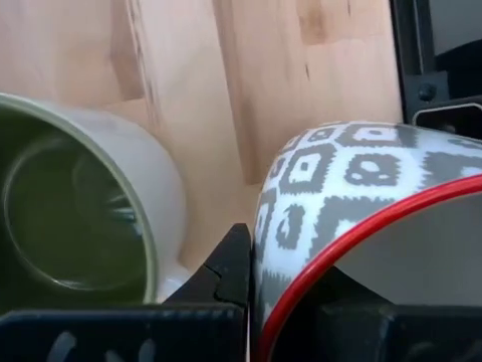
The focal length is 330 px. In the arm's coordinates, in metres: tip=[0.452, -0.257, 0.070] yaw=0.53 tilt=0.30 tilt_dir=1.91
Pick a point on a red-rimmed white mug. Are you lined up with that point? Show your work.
Red-rimmed white mug: at (432, 194)
Going straight down, the gripper lands at: (244, 211)
Gap right in the picture ≈ 0.022 m
Gap up in the picture ≈ 0.020 m
Picture right, in the arm's axes = (cos(yaw), sin(yaw)) = (cos(0.53), sin(0.53)) = (0.863, 0.506)
Picture up, in the arm's axes = (-sin(yaw), cos(yaw)) = (-0.506, 0.863)
Move = gap right × picture right + gap up × picture up = 0.022 × (0.863, 0.506) + 0.020 × (-0.506, 0.863) = (0.009, 0.028) m
Target = tip + move = (0.452, -0.257) + (0.009, 0.028) = (0.461, -0.229) m
Distance to move = √(0.009² + 0.028²) = 0.029 m
Lined up (within 0.02 m)? 0.029 ≥ 0.02, so no
